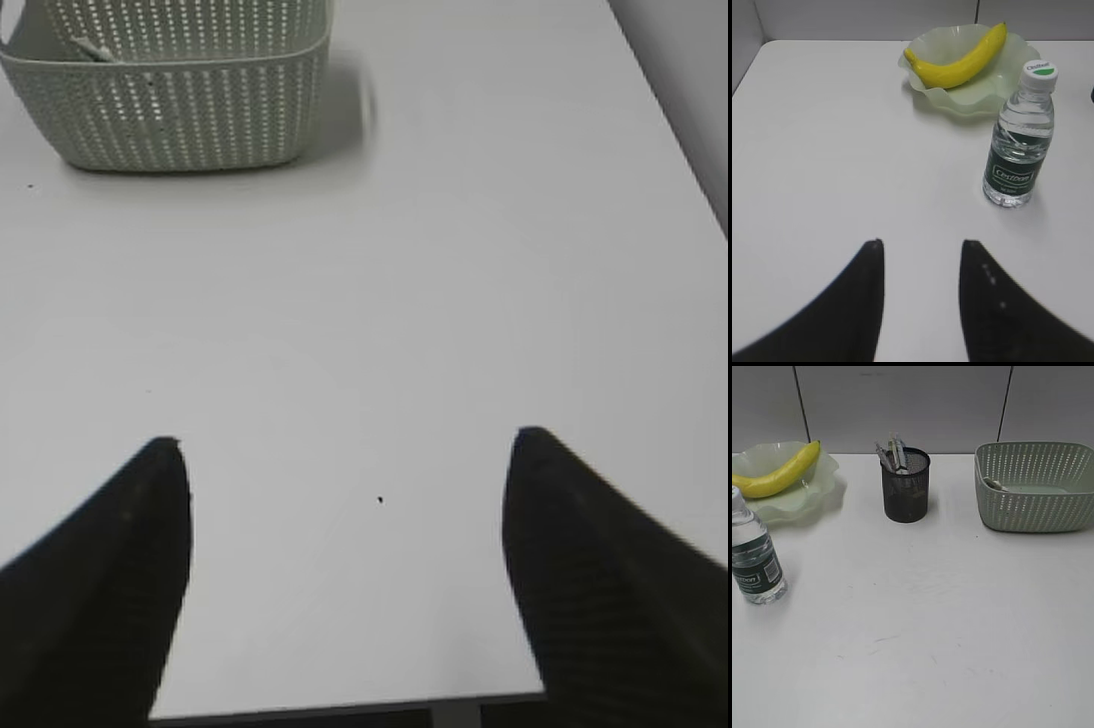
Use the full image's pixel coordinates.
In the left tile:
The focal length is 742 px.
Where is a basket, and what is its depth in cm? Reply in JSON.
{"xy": [173, 83], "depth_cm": 43.5}
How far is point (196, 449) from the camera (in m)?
0.376
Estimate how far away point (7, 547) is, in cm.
34.6
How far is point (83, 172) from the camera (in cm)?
50.6
